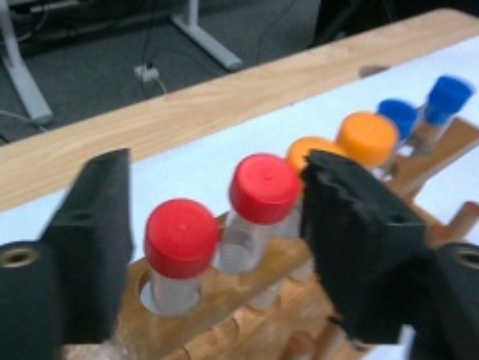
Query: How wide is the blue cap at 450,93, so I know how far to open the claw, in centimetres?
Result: About 1.5 centimetres.
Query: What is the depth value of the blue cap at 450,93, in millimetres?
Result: The camera is 193 millimetres from the blue cap at 450,93.
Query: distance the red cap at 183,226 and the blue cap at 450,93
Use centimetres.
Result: 15.3 centimetres or so.
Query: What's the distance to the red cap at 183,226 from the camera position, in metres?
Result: 0.115 metres, roughly.
